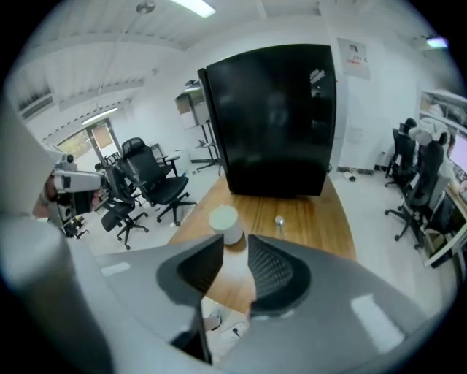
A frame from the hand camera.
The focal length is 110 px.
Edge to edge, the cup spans 3 inches.
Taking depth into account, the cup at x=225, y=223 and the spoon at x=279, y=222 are 7 inches apart.
